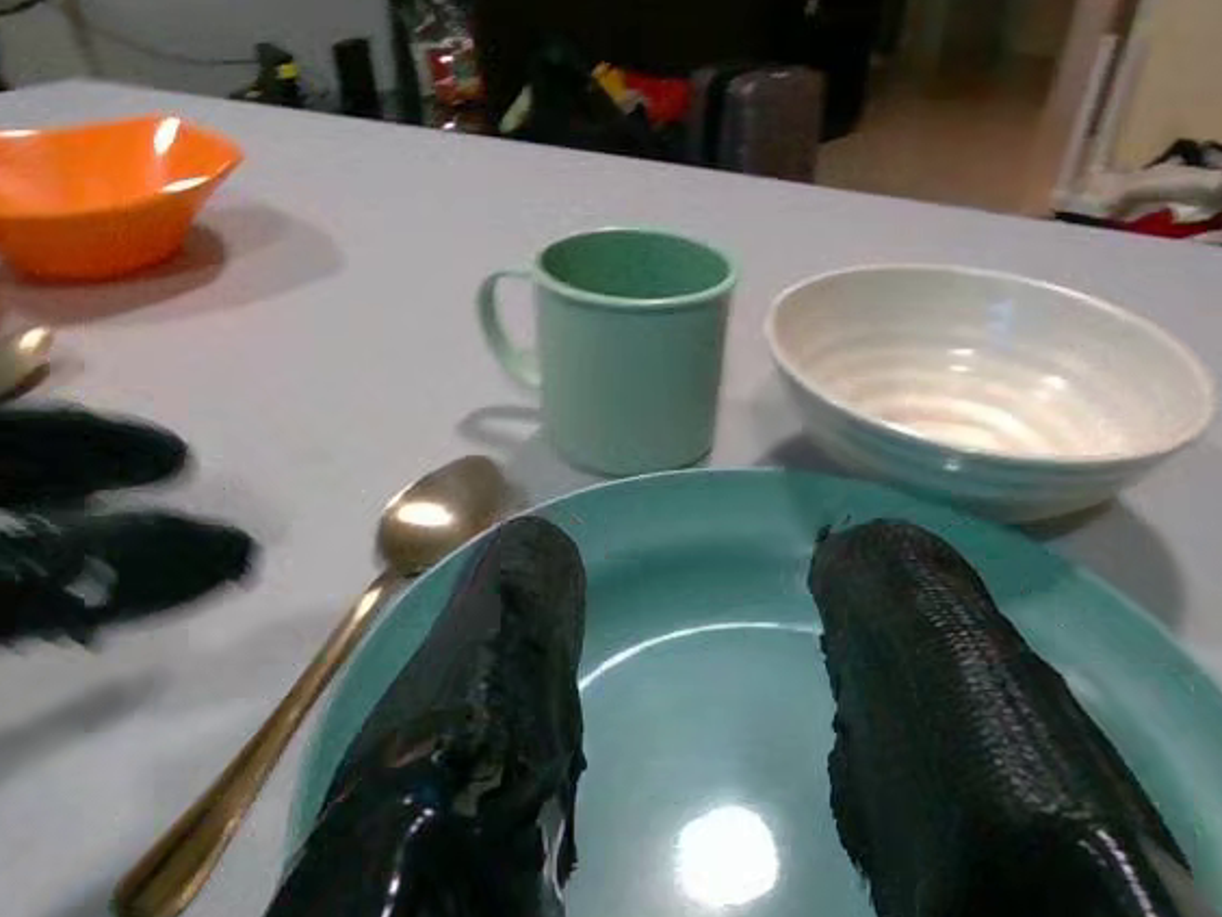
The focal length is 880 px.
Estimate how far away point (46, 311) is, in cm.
46.8
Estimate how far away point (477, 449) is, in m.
0.363
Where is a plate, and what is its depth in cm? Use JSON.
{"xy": [713, 896], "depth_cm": 20.2}
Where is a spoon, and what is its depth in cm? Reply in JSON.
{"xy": [453, 501], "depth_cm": 31.0}
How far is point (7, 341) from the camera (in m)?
0.408
